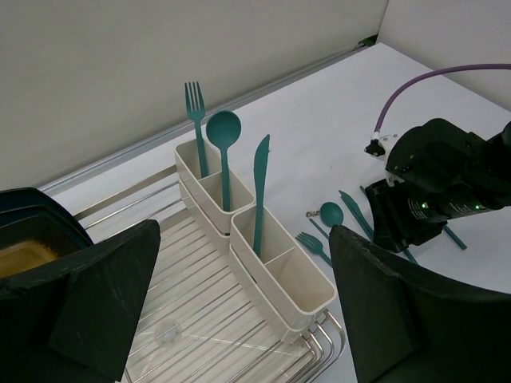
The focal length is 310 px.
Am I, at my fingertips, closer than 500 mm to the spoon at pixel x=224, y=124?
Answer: yes
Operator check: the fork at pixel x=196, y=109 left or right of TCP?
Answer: left
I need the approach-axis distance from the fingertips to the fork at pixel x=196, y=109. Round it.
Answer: 0.25 m
